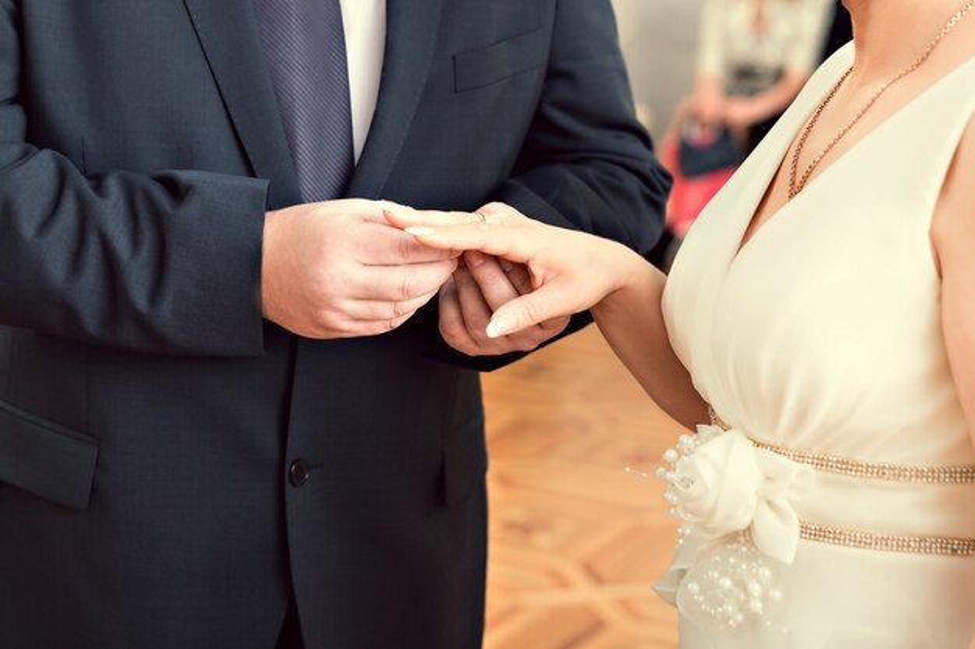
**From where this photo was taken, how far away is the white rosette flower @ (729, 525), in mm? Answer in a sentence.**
The depth of the white rosette flower @ (729, 525) is 1388 millimetres.

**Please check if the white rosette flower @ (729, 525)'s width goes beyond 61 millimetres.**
Yes.

